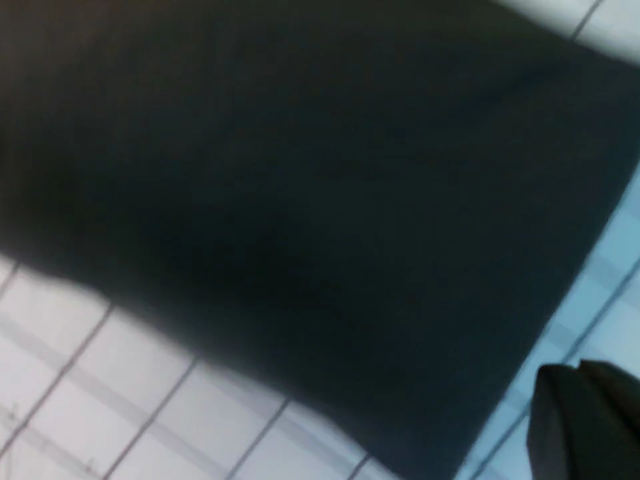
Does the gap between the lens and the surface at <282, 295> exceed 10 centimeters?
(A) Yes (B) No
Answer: (A)
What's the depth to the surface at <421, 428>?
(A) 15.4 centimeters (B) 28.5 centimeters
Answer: (B)
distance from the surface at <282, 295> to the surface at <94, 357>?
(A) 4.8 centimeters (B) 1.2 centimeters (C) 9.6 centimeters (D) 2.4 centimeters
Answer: (C)
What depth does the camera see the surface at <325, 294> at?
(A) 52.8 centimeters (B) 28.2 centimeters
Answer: (B)
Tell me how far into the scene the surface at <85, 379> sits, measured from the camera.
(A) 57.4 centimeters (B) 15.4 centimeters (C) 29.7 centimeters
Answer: (C)
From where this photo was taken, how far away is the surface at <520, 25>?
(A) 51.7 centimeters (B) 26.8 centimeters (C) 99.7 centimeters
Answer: (B)
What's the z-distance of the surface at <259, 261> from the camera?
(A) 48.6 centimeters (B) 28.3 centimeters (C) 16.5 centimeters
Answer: (B)
